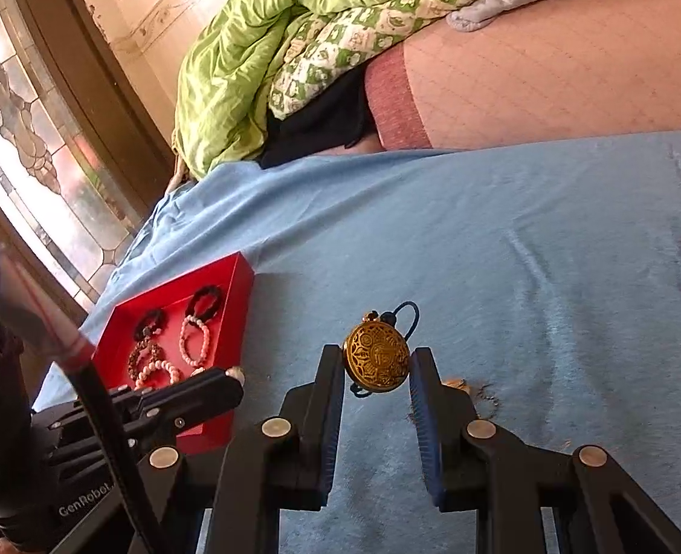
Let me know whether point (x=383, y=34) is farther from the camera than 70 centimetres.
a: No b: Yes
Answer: a
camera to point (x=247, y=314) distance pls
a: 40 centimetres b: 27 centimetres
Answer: a
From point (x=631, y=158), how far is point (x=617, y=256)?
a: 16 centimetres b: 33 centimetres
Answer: a
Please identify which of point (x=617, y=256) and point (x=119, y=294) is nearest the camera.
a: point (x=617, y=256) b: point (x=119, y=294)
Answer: a
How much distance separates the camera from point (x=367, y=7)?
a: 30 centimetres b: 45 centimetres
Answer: b
